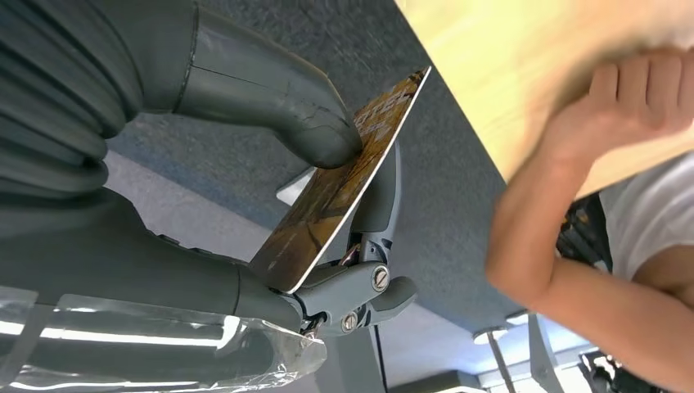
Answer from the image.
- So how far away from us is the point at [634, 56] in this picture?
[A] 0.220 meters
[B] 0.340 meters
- [B] 0.340 meters
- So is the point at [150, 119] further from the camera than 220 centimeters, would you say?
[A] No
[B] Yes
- [A] No
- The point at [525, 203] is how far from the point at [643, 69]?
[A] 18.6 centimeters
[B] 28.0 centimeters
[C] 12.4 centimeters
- [A] 18.6 centimeters
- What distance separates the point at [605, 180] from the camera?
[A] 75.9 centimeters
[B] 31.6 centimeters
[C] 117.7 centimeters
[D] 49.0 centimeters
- [D] 49.0 centimeters
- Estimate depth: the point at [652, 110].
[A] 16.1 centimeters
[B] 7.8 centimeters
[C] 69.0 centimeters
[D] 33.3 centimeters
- [D] 33.3 centimeters
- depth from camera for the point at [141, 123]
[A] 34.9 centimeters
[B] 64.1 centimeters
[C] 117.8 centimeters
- [C] 117.8 centimeters
